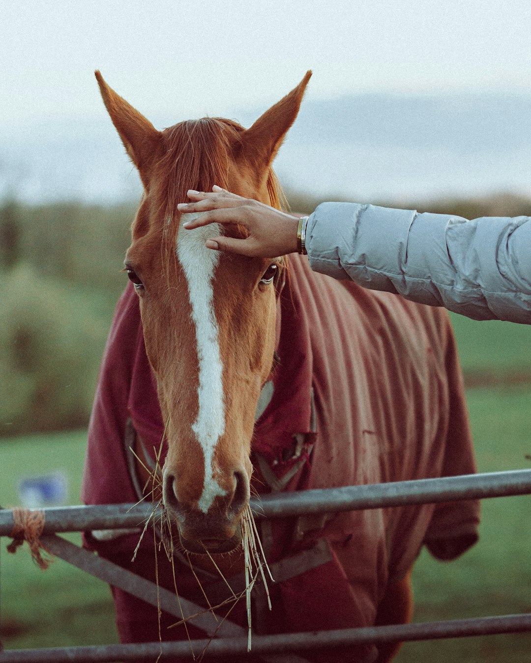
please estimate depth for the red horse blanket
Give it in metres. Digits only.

1.95

